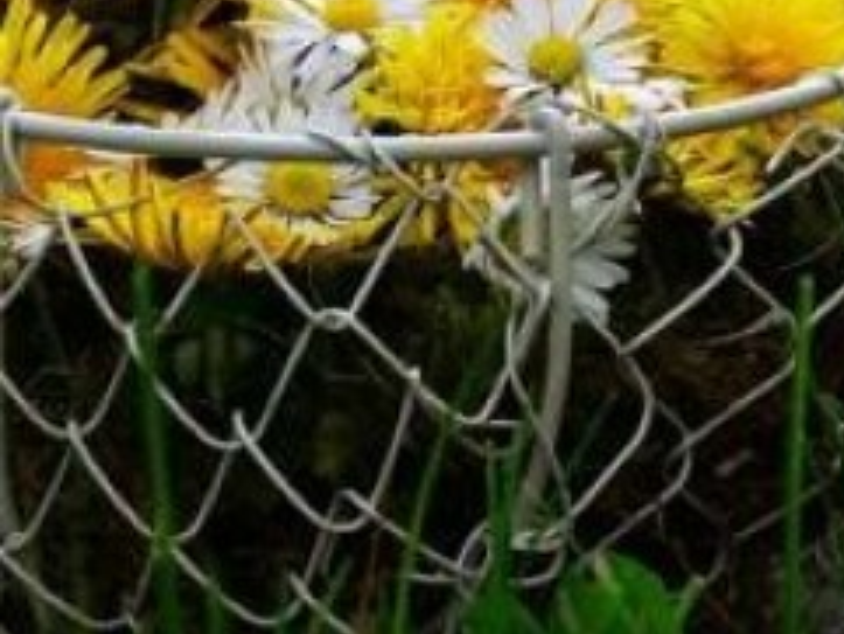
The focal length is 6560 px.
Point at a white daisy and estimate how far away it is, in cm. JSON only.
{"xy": [288, 180], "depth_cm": 75.9}
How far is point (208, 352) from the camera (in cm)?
76.7
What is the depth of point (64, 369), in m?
0.767
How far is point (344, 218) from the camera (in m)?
0.760
